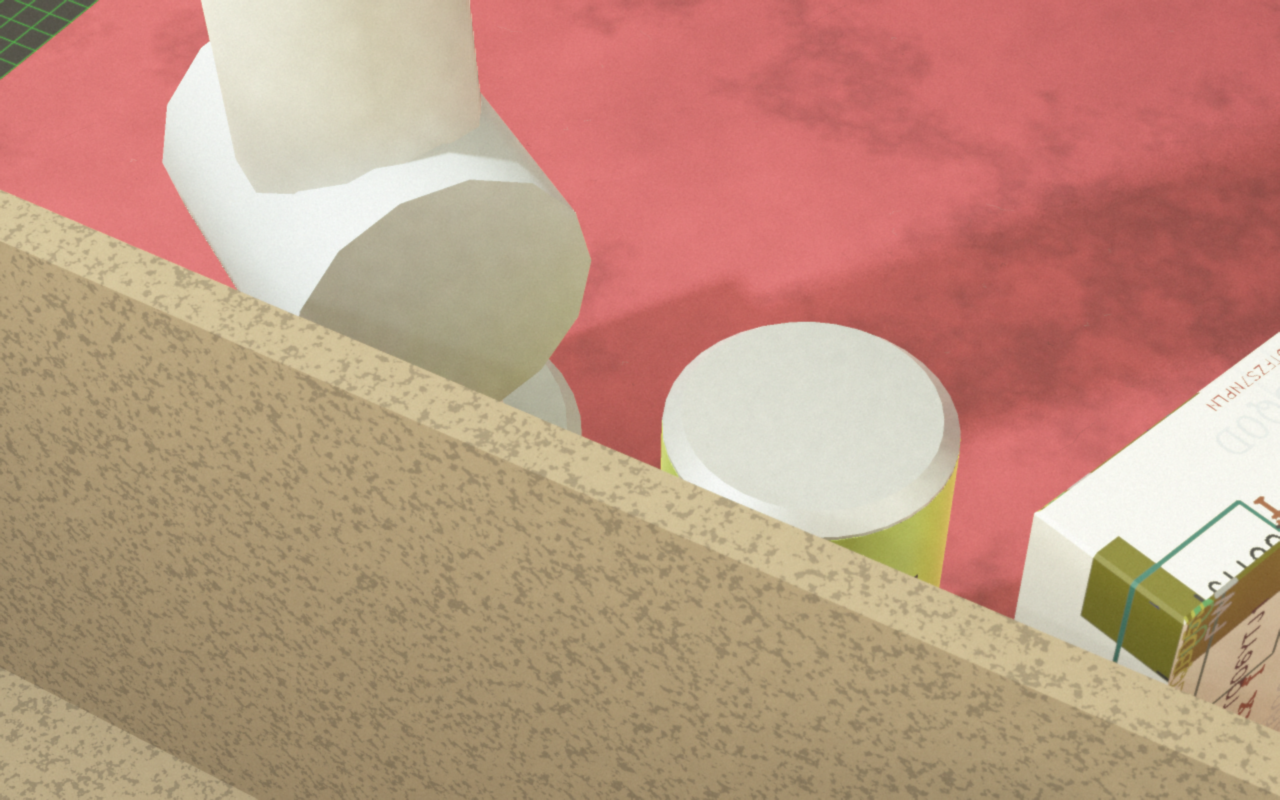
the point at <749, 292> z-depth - 0.73 m
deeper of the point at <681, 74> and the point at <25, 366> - the point at <681, 74>
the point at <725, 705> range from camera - 0.46 m
